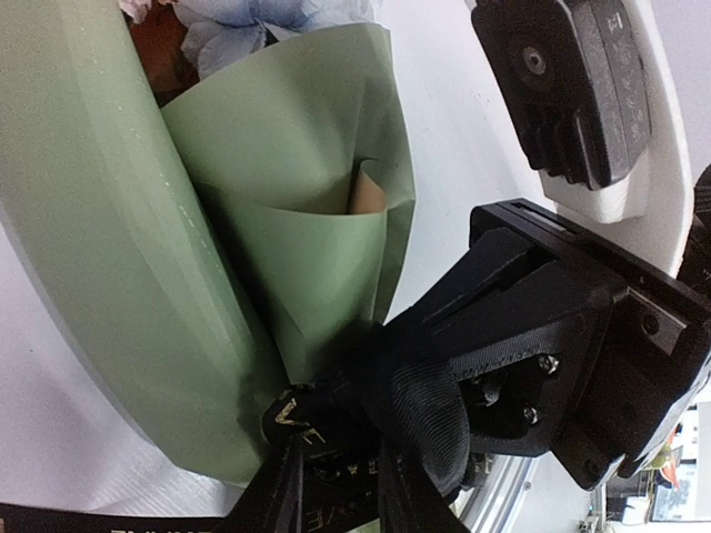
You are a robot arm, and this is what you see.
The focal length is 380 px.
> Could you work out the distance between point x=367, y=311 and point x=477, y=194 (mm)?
291 millimeters
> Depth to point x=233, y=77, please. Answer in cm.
9.6 centimeters
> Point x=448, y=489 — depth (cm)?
8.5 centimeters
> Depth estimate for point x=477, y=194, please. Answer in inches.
14.2 inches
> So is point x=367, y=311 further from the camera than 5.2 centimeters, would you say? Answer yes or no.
Yes
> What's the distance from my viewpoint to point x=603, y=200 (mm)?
82 millimeters
